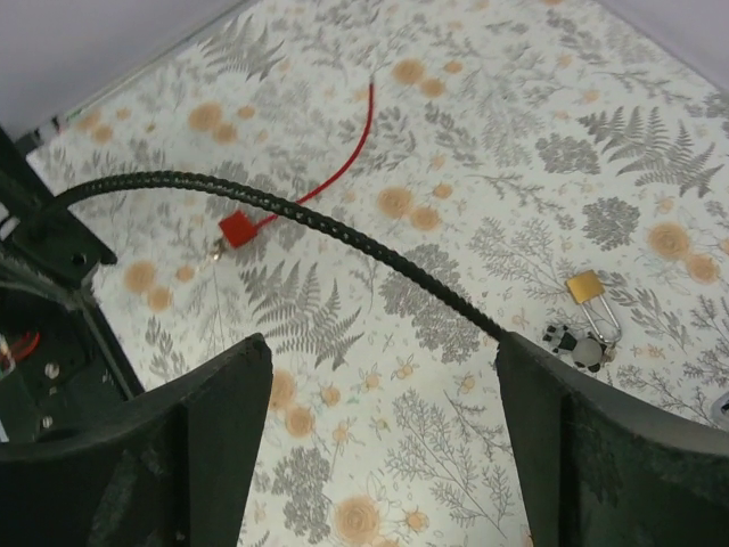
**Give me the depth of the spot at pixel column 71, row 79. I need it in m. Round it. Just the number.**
0.72

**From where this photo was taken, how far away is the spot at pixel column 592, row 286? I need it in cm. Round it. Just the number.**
47

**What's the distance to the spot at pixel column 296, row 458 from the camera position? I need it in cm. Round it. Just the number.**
48

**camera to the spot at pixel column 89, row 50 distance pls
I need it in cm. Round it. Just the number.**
71

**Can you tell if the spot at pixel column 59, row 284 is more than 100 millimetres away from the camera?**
Yes

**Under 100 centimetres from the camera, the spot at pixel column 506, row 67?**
Yes

